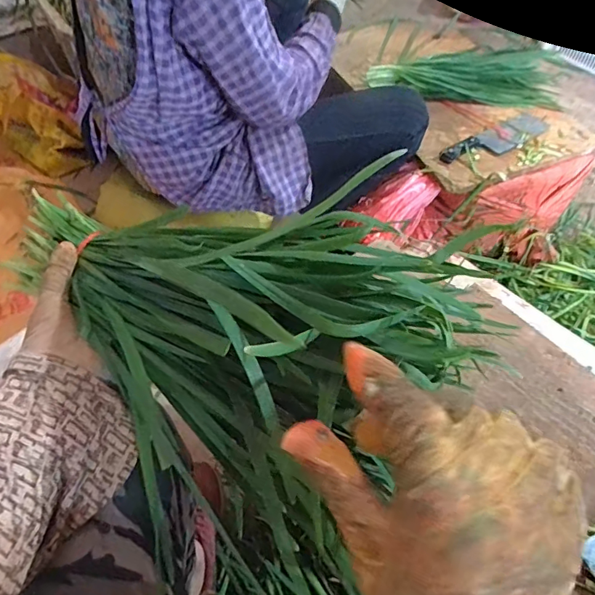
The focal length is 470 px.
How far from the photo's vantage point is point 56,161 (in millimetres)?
1290

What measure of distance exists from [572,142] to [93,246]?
1.008 meters

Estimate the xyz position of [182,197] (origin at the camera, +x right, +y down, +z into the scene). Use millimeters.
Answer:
(-205, -178, 833)

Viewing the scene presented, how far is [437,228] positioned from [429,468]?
0.863 m

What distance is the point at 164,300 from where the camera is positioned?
1.132ft

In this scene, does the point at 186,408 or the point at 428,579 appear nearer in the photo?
the point at 428,579

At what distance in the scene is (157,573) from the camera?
0.384 metres

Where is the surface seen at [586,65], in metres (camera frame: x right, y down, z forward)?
(1.049, -0.842, 1.700)

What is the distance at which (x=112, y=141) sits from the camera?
0.824 meters

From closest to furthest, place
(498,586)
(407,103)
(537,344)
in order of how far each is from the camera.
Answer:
(498,586)
(537,344)
(407,103)

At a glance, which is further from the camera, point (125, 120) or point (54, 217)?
point (125, 120)

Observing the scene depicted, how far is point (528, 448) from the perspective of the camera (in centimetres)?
19.1

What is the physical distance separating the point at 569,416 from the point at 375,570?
53.3cm

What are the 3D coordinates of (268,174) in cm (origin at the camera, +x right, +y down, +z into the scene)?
(-5.0, -21.6, 82.2)

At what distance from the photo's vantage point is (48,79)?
1.382 meters

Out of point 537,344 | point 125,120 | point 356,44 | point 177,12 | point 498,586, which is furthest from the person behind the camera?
point 356,44

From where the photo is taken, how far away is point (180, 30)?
59.9cm

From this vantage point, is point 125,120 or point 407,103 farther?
point 407,103

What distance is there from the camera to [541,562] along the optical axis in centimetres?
17.3

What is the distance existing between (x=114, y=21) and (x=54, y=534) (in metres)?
0.605

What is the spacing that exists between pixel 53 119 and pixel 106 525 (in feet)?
4.012

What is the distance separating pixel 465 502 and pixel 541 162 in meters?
0.963

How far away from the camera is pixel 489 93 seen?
1095 mm
